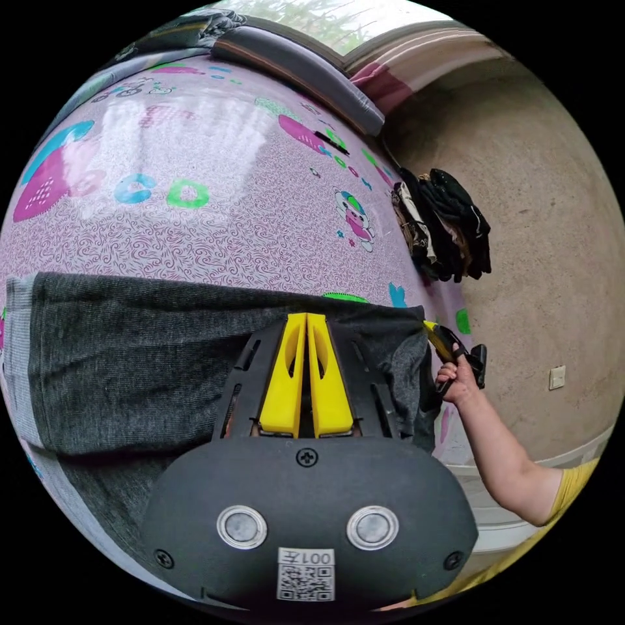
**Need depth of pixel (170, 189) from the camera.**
Its depth is about 11.2 cm.

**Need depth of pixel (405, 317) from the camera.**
Its depth is about 33.5 cm.

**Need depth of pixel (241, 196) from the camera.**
Its depth is about 16.1 cm.

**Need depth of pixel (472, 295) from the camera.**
Its depth is about 68.7 cm.

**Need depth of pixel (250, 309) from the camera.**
Its depth is about 14.0 cm.

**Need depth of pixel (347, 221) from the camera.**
Its depth is about 29.2 cm.

